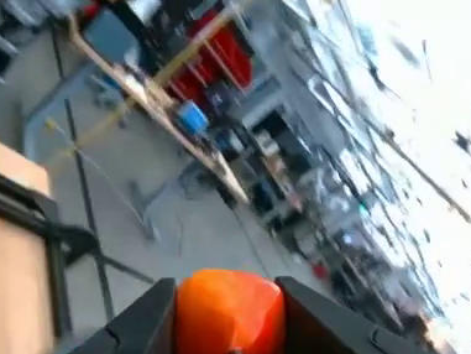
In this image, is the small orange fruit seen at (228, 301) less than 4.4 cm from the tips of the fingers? yes
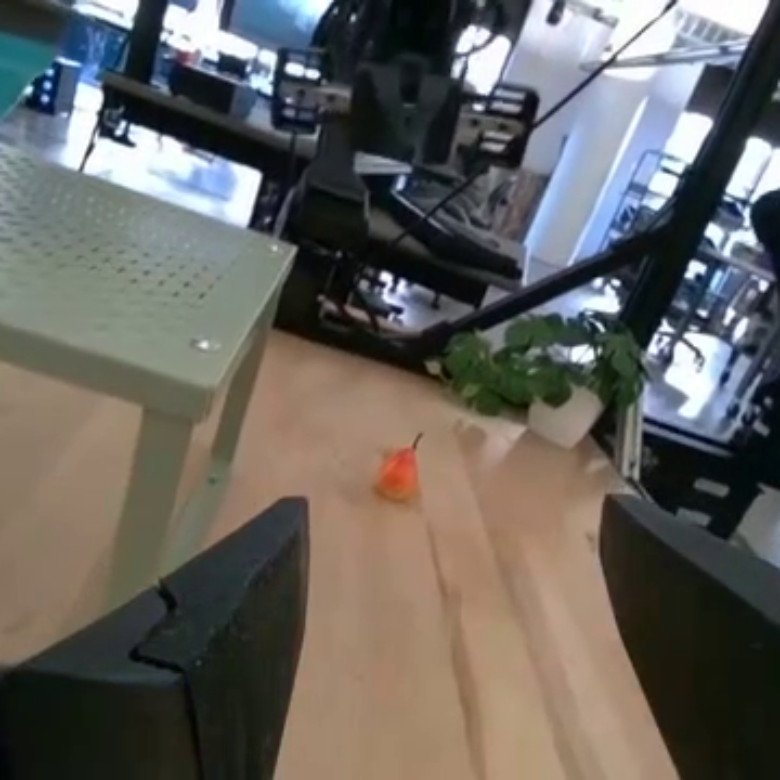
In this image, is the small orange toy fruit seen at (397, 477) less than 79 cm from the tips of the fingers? yes
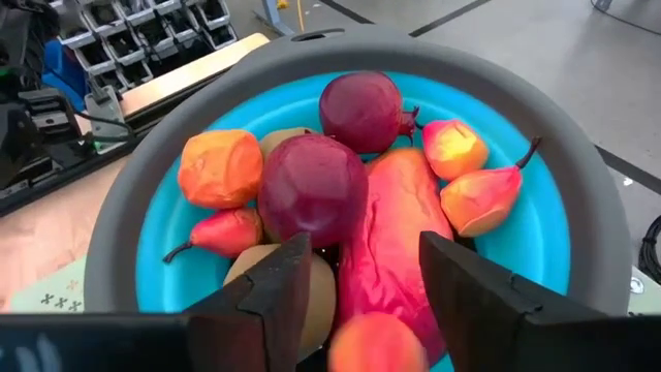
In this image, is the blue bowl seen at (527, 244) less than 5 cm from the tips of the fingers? no
